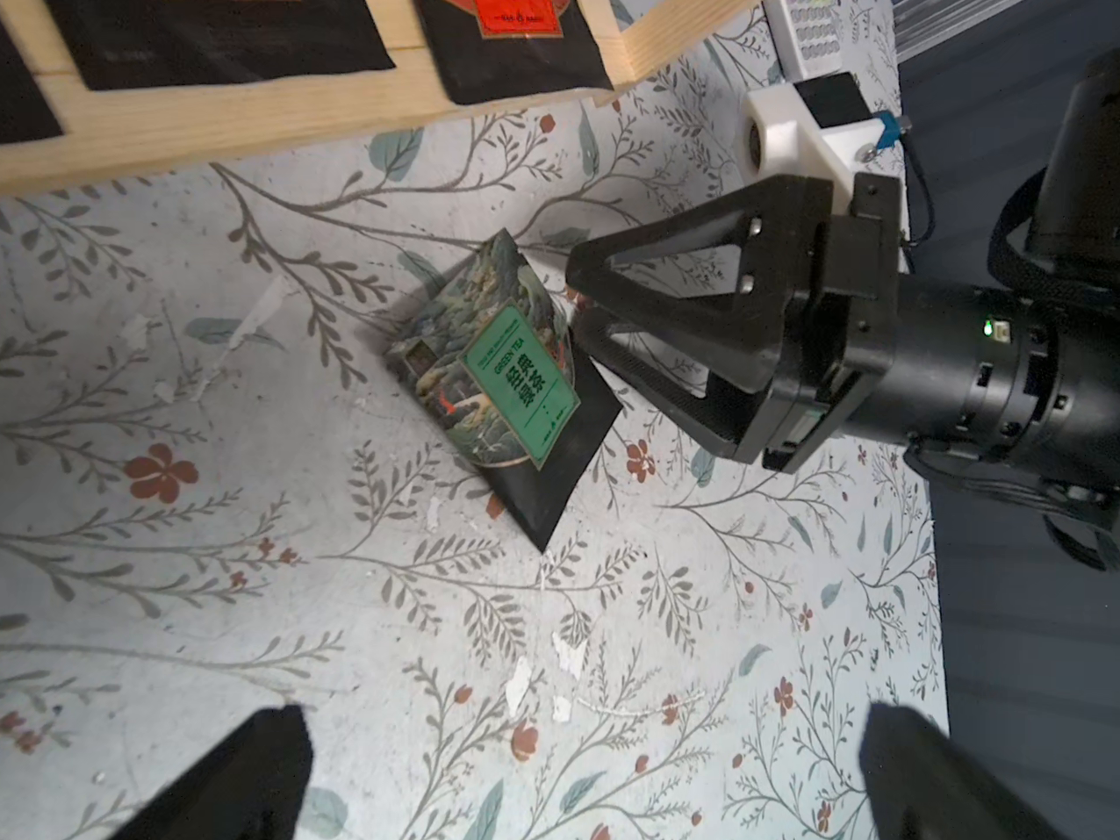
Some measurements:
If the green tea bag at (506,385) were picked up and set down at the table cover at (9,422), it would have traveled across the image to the left.
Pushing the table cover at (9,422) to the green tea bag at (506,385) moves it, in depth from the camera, farther
